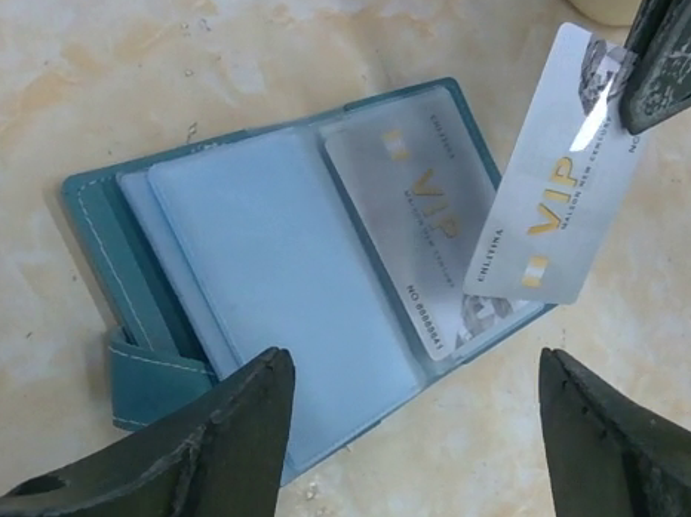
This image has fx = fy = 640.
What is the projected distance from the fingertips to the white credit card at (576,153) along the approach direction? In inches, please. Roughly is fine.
about 3 in
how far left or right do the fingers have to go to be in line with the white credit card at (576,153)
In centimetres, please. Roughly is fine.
right by 5 cm
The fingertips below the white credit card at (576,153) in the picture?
yes
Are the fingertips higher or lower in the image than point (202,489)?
higher
